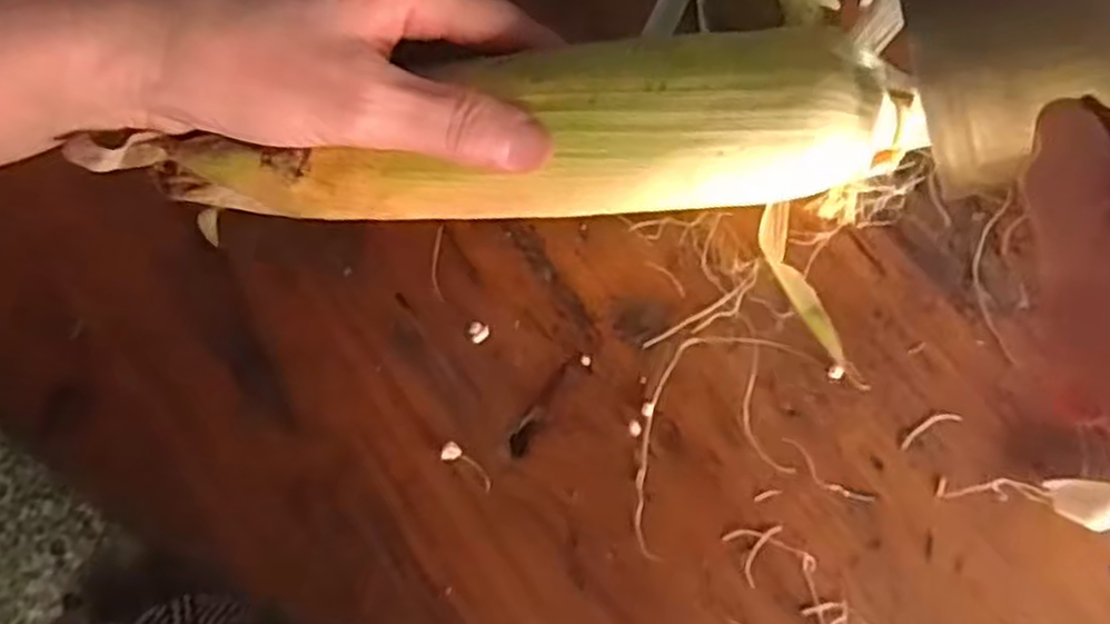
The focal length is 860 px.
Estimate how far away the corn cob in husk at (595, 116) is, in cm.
30.2
